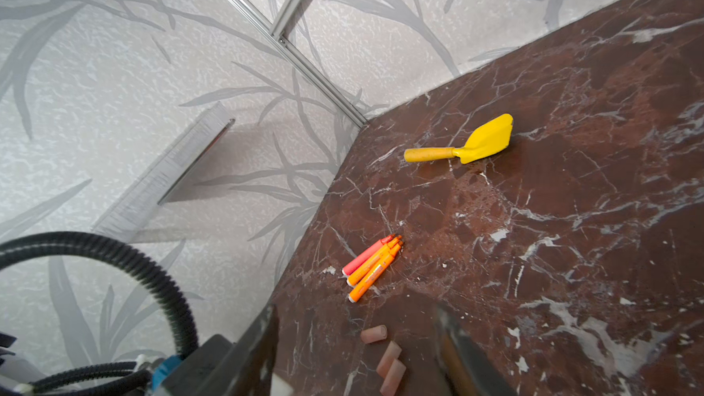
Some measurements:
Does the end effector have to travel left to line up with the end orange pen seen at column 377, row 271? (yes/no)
No

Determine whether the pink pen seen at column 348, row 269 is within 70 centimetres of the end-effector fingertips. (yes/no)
Yes

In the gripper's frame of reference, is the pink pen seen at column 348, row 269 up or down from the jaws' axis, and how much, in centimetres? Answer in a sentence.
The gripper's vertical error to the pink pen seen at column 348, row 269, expressed in its own frame, is 29.0 centimetres down.

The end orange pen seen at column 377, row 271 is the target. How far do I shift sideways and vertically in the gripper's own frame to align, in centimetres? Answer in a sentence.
To center the end orange pen seen at column 377, row 271 on the tool axis, the gripper moves 4.7 centimetres right and 25.0 centimetres down.

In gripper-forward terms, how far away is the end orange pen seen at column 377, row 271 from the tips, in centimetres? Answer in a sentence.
Depth-wise, along the approach, the end orange pen seen at column 377, row 271 lies in front of the fingers by 24.9 centimetres.

